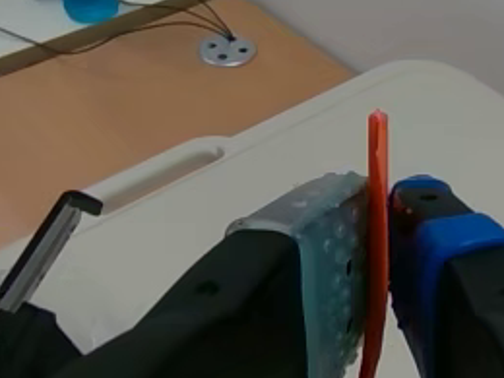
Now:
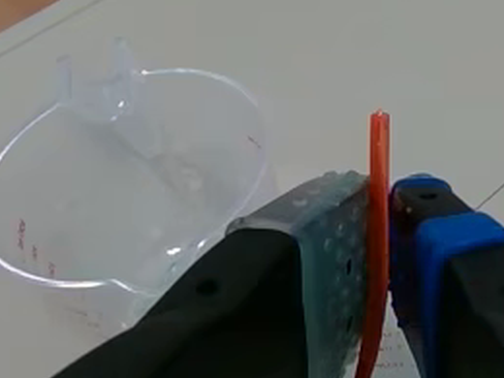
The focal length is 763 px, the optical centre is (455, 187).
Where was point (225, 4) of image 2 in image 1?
[206, 238]
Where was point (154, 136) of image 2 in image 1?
out of view
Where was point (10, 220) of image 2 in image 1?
out of view
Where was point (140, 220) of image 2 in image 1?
out of view
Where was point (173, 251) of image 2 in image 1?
out of view
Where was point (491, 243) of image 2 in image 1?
on the gripper
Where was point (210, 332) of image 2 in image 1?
on the gripper
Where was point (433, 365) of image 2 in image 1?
on the gripper
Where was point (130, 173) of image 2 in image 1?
out of view
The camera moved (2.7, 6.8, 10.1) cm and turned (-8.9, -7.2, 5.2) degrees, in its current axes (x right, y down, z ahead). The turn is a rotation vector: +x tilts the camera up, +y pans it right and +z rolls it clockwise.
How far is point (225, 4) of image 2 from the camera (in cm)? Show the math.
In image 1: (206, 238)
Lens distortion: small
With the camera's turn undone = (206, 238) rotated by (8.9, 7.2, -5.2) degrees = (309, 137)
Parallax in y = 137 − 4 = 133 px
Pixels from centre = 137 − 187 = -50 px
Depth = (focal length × move down − pixels from centre × move ahead) ÷ parallax = (763 × 6.8 − (-50) × 10.1) ÷ 133 = (5188.4 − (-505)) ÷ 133 = 5693.4 ÷ 133 = 42.8 cm
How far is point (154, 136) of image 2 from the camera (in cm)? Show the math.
In image 1: out of view, so can't triangulate
Estimated depth ≈ 31.0 cm
